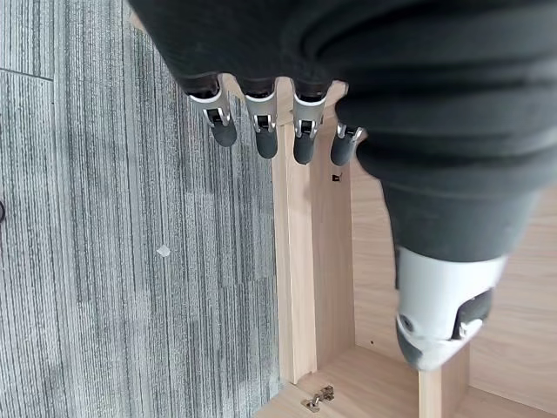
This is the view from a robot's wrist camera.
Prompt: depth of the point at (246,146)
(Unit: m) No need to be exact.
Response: 0.76 m.

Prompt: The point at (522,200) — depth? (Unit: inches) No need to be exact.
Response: 2 in.

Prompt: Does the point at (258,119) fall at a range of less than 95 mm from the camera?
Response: Nope.

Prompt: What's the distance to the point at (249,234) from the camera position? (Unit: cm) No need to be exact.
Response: 77 cm.

